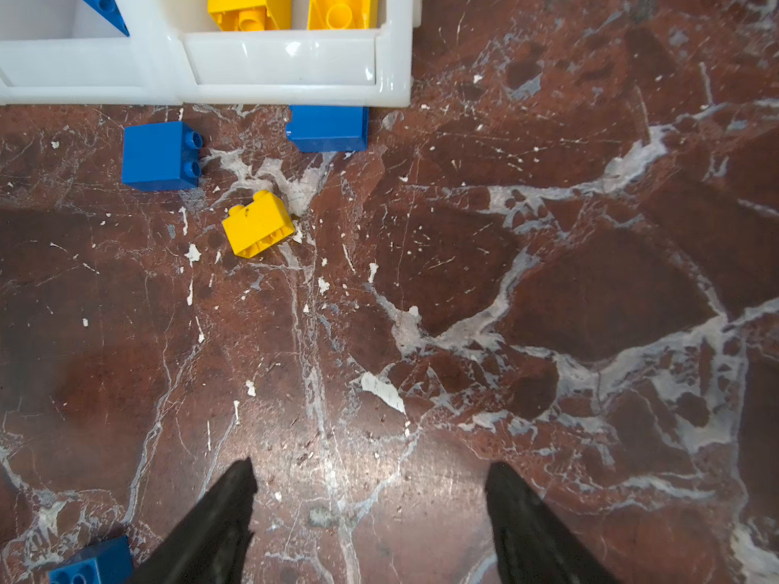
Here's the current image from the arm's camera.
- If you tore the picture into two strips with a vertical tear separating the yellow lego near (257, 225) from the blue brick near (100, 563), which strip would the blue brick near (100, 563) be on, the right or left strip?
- Left.
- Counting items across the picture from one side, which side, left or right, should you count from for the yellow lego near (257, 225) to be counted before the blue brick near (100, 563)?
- Right.
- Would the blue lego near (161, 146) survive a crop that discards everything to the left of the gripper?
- No.
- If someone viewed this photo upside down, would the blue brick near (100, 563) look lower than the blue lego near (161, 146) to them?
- No.
